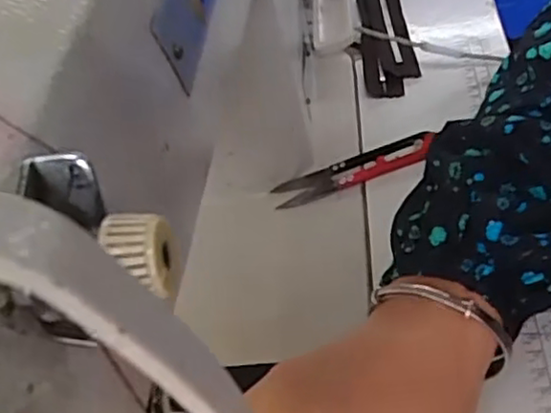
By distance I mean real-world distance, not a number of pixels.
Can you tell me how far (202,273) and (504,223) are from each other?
0.175 meters

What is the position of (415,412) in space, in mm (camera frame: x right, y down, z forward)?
(52, 77, 246)

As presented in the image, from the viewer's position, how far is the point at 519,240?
0.277 meters

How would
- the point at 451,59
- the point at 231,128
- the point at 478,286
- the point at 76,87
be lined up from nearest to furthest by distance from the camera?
1. the point at 76,87
2. the point at 478,286
3. the point at 231,128
4. the point at 451,59

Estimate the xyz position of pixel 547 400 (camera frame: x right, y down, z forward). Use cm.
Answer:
(12.5, 8.9, 29.5)

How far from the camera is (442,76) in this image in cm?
47.0

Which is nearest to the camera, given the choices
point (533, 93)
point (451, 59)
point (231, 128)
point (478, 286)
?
point (478, 286)

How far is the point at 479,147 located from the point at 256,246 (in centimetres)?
14.6

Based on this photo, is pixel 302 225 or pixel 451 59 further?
pixel 451 59

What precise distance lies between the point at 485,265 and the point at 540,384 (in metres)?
0.073

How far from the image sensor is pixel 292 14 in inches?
17.94

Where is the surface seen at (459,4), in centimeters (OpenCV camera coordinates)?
(15.4, -16.8, 56.2)

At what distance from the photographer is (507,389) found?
303 millimetres

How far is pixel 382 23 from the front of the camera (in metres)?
0.519

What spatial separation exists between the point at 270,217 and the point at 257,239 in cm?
1.8

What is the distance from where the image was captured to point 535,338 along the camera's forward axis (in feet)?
1.042

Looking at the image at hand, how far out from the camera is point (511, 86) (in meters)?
0.351

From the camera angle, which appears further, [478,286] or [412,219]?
[412,219]

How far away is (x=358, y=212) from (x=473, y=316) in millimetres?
144

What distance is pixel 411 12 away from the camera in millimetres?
561

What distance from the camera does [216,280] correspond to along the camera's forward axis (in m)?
0.383

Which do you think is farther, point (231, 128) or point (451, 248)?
point (231, 128)

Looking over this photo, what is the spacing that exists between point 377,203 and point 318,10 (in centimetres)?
12.2
